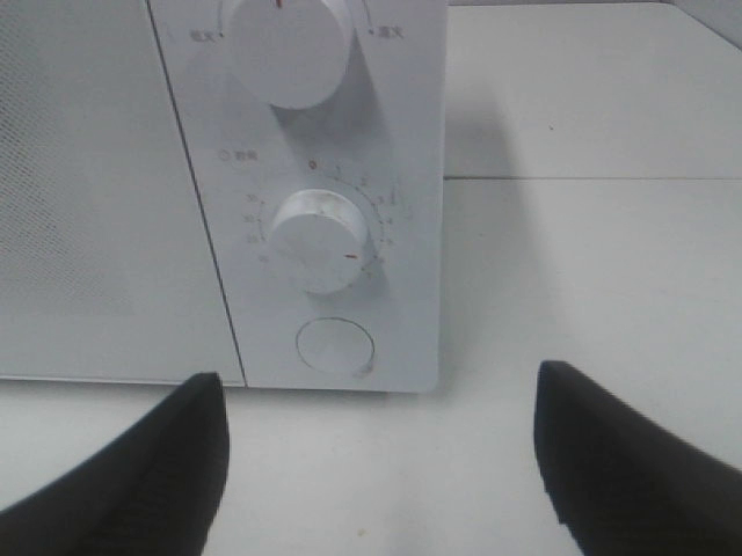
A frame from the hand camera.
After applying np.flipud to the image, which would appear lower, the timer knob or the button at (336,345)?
the timer knob
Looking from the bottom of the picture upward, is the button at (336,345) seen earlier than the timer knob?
yes
